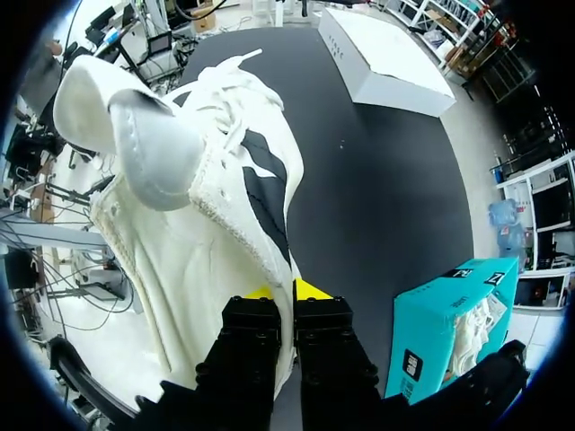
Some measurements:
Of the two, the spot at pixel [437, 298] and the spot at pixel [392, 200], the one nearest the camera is the spot at pixel [437, 298].
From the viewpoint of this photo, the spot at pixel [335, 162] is thirty-two centimetres away.
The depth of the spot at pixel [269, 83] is thirty-five centimetres.
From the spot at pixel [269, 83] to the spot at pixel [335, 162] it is twenty-three centimetres.
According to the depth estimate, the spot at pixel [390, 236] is thirty centimetres from the camera.
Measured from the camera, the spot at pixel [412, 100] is thirty-one centimetres away.
